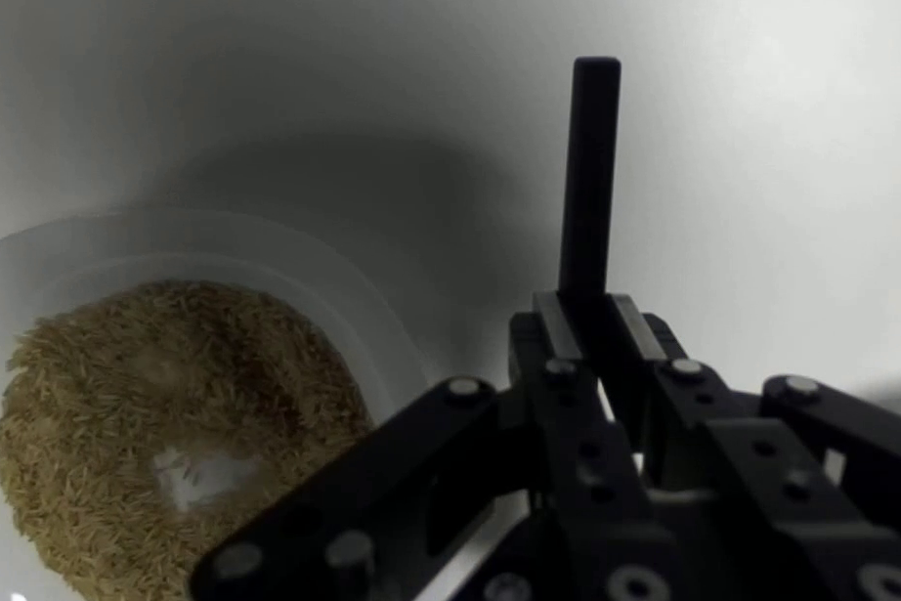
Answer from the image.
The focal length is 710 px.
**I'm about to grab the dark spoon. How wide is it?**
0.4 inches

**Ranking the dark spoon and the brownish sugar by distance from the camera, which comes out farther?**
the brownish sugar

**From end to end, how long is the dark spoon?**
2.1 inches

